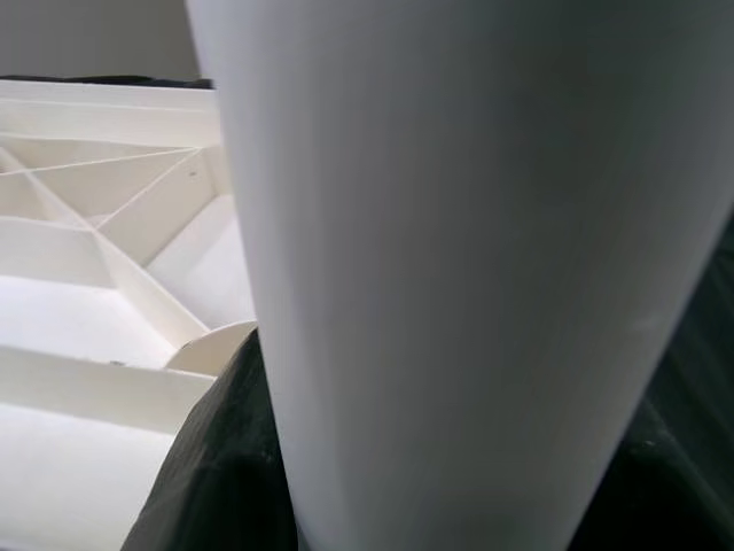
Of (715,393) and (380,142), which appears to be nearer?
(380,142)

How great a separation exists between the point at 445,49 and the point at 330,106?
11 millimetres

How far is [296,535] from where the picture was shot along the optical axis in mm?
61

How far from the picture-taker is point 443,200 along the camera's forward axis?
0.143 ft

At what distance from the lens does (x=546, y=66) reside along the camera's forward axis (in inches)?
1.49

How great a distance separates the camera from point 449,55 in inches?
1.49

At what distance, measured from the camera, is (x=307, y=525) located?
61 millimetres

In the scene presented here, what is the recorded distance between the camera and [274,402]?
0.06m

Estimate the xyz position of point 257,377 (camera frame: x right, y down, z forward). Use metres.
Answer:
(-0.015, 0.015, 0.064)

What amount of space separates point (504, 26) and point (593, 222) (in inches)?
0.80

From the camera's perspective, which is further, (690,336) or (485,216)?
(690,336)

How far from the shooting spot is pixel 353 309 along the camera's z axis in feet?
0.17

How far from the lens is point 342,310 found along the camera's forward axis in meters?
0.05

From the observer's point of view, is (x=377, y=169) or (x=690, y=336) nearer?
(x=377, y=169)

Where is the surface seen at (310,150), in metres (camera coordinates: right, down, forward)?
(-0.006, -0.012, 0.046)

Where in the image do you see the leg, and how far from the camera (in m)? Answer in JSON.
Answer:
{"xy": [458, 231], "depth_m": 0.045}
